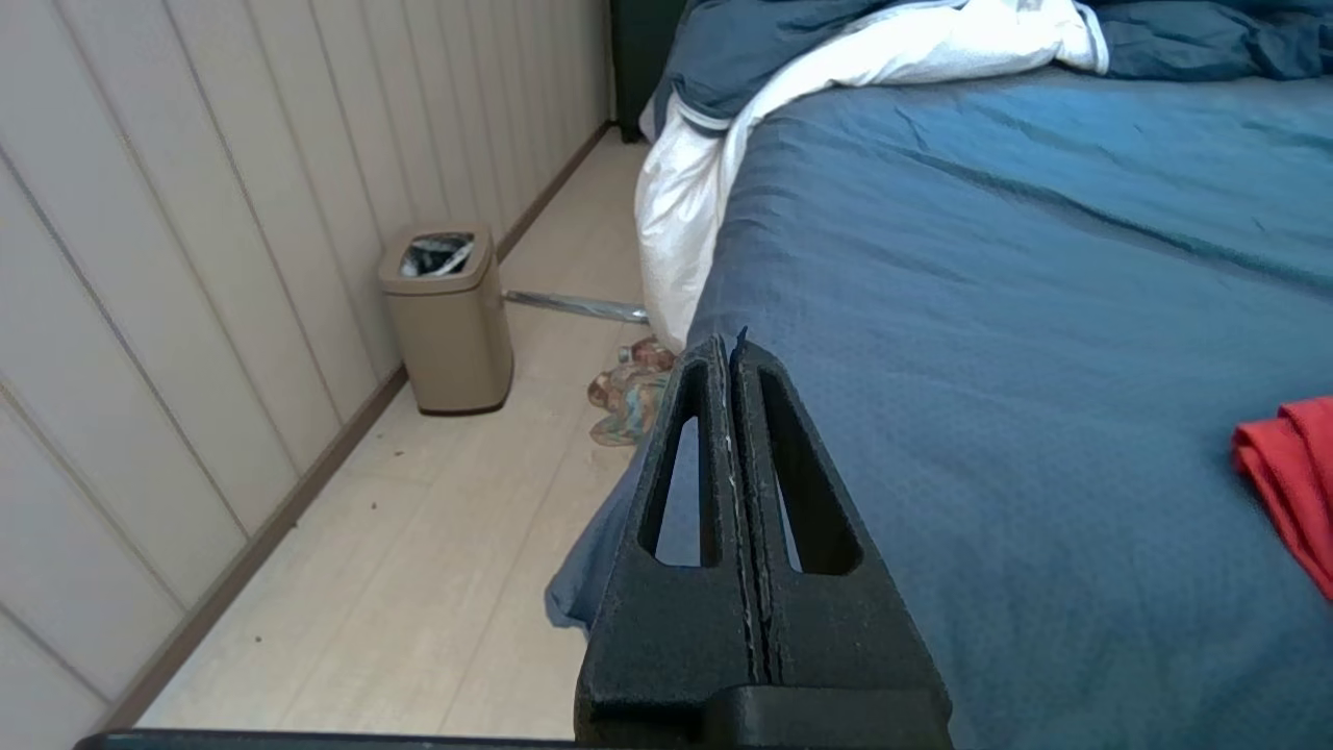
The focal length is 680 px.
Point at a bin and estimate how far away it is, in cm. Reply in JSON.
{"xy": [446, 308], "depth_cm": 97.0}
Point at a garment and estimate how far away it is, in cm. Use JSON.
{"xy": [1284, 446], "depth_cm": 32.7}
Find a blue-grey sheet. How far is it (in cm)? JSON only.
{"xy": [1025, 261], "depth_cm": 49.7}
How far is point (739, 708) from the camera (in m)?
0.063
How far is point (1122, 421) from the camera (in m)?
0.374
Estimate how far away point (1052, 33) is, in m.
0.826
